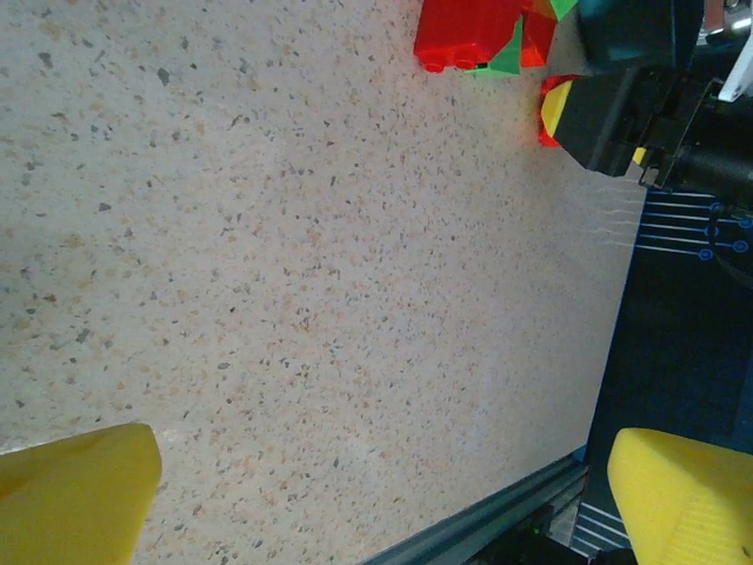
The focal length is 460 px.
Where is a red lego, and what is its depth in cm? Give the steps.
Position in the image: (461, 34)
Opposite edges: (417, 36), (511, 36)
Apparent size = 511 - 417 = 94 px
Actual size: about 4.3 cm
Distance from the camera = focal length * actual size / apparent size = 460 * 4.3 / 94 = 21.0 cm
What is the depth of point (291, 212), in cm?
17.1
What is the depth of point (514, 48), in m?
0.25
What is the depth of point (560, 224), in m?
0.41
